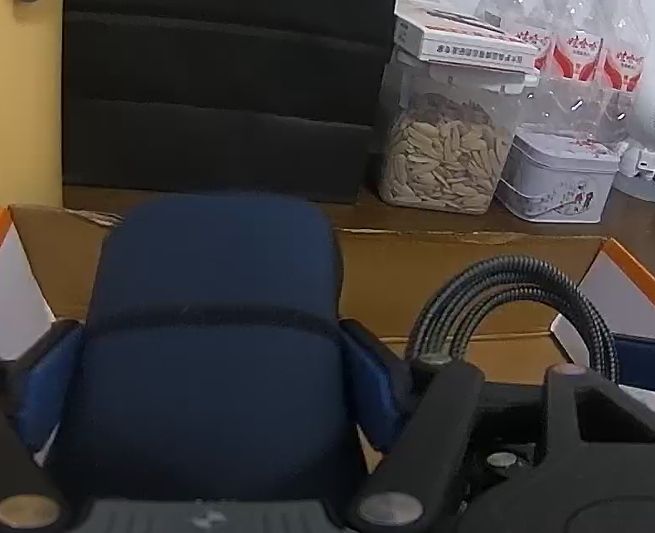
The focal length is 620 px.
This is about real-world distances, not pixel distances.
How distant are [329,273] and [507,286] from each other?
0.097 meters

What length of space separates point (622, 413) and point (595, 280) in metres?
0.280

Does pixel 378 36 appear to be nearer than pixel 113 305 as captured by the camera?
No

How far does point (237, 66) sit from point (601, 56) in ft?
1.223

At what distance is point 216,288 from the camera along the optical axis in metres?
0.132

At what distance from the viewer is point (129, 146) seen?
424mm

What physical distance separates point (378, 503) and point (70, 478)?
0.067m

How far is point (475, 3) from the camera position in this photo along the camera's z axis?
546 millimetres

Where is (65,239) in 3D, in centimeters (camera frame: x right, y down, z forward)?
(-11.9, -1.1, 26.6)

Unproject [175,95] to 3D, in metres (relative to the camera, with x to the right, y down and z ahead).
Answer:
(-0.106, -0.119, 0.414)

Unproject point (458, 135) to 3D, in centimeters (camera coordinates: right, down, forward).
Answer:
(10.2, -9.7, 46.4)

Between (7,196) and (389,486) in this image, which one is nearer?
(389,486)

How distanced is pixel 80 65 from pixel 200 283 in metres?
0.323

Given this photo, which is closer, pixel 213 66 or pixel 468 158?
pixel 213 66

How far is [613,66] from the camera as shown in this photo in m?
0.553

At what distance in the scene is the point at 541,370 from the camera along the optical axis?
1.129ft

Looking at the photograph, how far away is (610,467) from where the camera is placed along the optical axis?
0.231ft

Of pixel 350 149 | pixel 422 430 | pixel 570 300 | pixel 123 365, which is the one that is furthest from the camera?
pixel 350 149

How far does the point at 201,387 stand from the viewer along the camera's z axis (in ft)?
0.380

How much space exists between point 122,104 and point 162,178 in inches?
2.50

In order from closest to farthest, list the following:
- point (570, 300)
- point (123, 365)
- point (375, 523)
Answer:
point (375, 523), point (123, 365), point (570, 300)

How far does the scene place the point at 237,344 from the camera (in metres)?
0.123

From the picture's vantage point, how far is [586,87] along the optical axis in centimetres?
55.7
